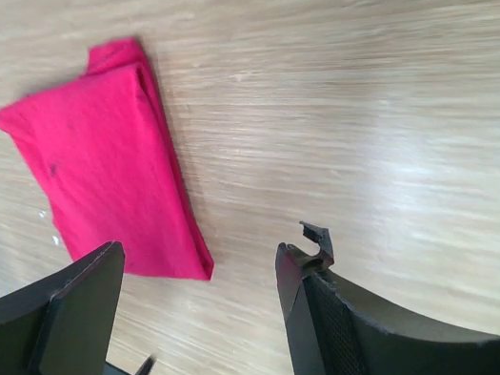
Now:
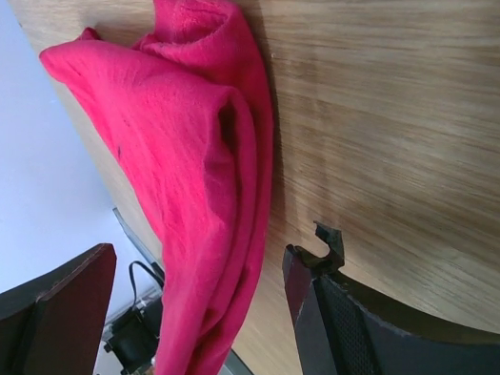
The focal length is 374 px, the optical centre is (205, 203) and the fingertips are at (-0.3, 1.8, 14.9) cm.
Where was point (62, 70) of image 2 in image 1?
[11, 119]
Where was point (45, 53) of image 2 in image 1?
out of view
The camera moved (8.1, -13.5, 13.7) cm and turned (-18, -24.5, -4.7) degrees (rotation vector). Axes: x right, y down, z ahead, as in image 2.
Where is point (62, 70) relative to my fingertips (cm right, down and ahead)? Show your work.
Same point in image 1: (11, 119)
Lens distortion: small
Without the rotation = (11, 119) rotated by (18, 24.5, 4.7) degrees = (187, -11)
Shift in x = 187 − 62 = 125 px
Pixels from centre = 187 − 205 = -18 px
Depth = (focal length × move right − pixels from centre × move ahead) / shift = (374 × 8.1 − (-18) × 13.7) / 125 = (3029.4 − (-246.6)) / 125 = 3276 / 125 = 26.2 cm
Right of the camera = (x − centre x) × depth / focal length = (62 − 205) × 26.2 / 374 = -10.0 cm
Down from the camera = (y − centre y) × depth / focal length = (70 − 203) × 26.2 / 374 = -9.3 cm
Offset = (right, down, depth) − fingertips = (-10.0, -9.3, 26.2) − (-0.3, 1.8, 14.9) = (-9.7, -11.1, 11.3) cm
Between the fingers? no
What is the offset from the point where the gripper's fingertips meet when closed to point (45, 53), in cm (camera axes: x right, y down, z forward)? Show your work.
Same point in image 1: out of view, so can't triangulate
Estimated depth ≈ 26.6 cm
Right of the camera ≈ -11.5 cm
Down from the camera ≈ -10.8 cm
Offset = (right, down, depth) − fingertips = (-11.5, -10.8, 26.6) − (-0.3, 1.8, 14.9) = (-11.2, -12.6, 11.7) cm
Between the fingers? no
